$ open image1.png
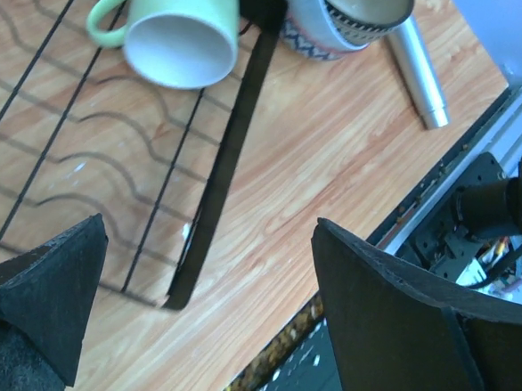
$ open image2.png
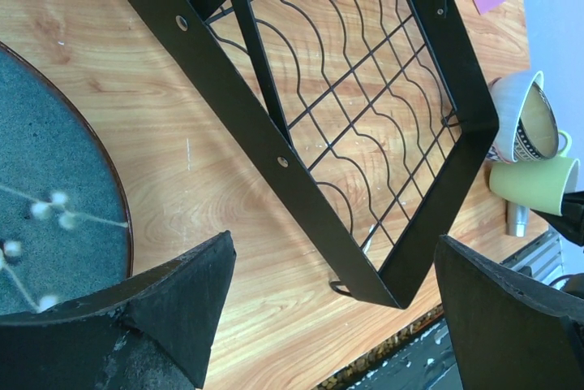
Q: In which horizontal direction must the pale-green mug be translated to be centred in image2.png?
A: Left
